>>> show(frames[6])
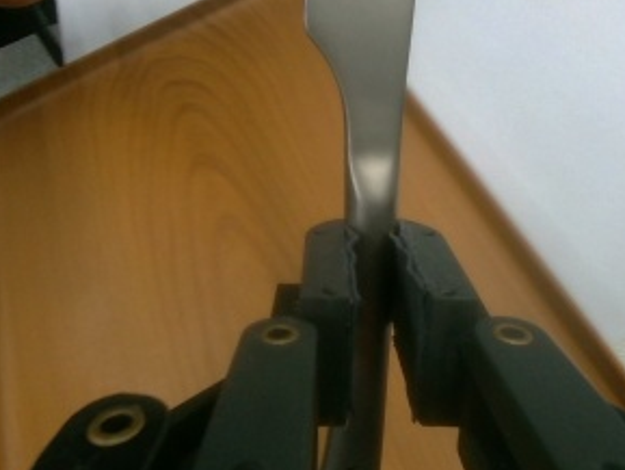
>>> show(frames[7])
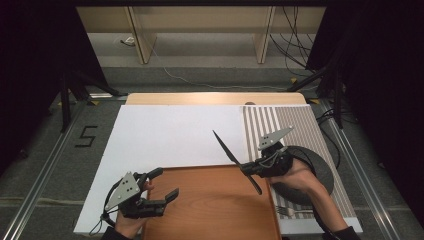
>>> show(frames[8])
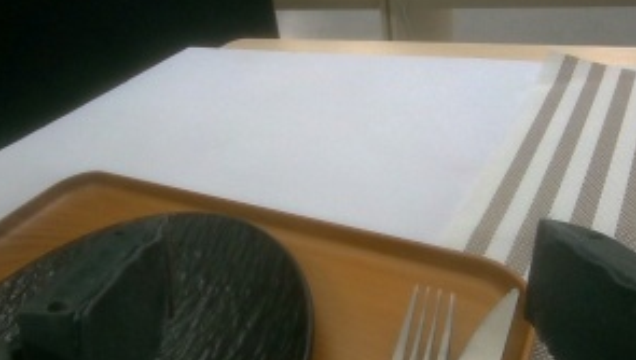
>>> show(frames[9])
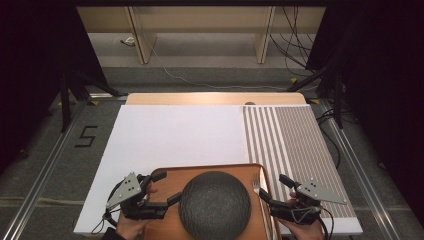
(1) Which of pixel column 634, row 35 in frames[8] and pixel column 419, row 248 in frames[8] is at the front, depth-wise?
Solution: Pixel column 419, row 248 in frames[8]
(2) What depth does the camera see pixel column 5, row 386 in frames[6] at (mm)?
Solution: 244 mm
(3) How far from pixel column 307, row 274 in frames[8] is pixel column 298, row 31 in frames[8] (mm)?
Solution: 1822 mm
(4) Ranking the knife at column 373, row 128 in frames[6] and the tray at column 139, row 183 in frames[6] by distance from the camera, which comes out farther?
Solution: The tray
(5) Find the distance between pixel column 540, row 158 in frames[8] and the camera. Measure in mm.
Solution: 325 mm
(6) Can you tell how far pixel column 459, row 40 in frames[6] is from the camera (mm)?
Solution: 285 mm
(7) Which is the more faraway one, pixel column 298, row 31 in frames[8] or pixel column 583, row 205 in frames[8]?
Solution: Pixel column 298, row 31 in frames[8]
